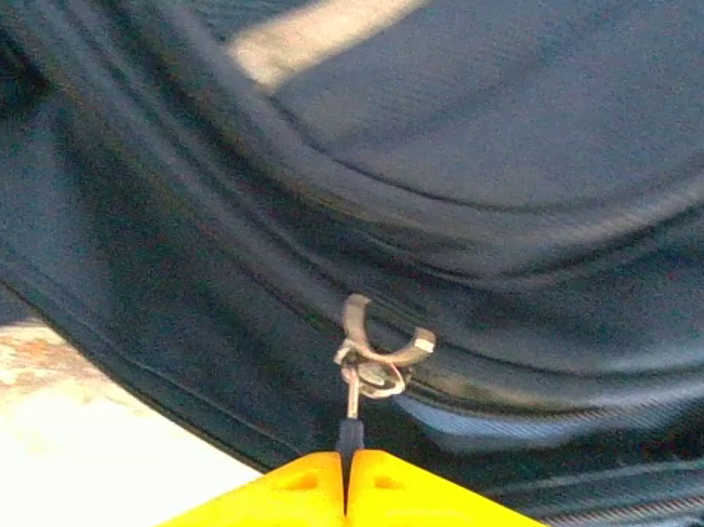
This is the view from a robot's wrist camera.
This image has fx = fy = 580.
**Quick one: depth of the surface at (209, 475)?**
18.3 cm

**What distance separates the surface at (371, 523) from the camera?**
6.8 cm

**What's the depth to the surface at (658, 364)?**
10.9 cm

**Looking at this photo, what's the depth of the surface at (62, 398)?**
17.5 cm

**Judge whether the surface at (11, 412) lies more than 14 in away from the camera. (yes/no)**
no

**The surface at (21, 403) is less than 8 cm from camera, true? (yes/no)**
no

